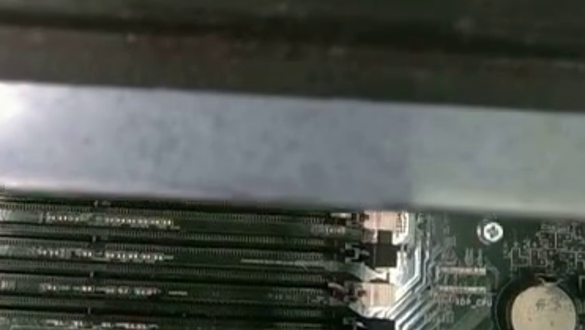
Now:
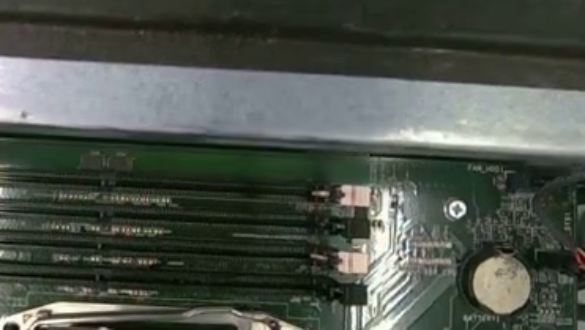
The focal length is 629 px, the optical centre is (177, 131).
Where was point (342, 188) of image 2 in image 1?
[366, 211]
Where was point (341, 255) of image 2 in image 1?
[365, 285]
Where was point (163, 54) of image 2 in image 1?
[164, 71]
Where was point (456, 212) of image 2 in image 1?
[491, 235]
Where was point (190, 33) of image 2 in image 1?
[207, 38]
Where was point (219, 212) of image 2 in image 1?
[227, 235]
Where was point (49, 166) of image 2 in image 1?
hidden
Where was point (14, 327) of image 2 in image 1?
out of view
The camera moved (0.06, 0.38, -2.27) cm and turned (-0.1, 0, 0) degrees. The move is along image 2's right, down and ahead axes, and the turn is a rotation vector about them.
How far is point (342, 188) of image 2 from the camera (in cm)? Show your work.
Match in image 1: (366, 211)
Lens distortion: small
Corrected for the turn = (366, 211) rotated by (0.1, 0, 0) degrees = (366, 210)
Disparity in x = 366 - 342 = 24 px
Pixels from centre = 366 - 177 = 189 px
Depth = (focal length * move right - pixels from centre * move ahead) / disparity = (629 * 0.06 - 189 * (-2.27)) / 24 = (37.74 - (-429.03)) / 24 = 466.77 / 24 = 19.4 cm
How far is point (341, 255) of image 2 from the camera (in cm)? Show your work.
Match in image 1: (365, 285)
Lens distortion: small
Corrected for the turn = (365, 285) rotated by (0.1, 0, 0) degrees = (365, 284)
Disparity in y = 284 - 255 = 29 px
Pixels from centre = 284 - 131 = 153 px
Depth = (focal length * move down - pixels from centre * move ahead) / disparity = (629 * 0.38 - 153 * (-2.27)) / 29 = (239.02 - (-347.31)) / 29 = 586.33 / 29 = 20.2 cm
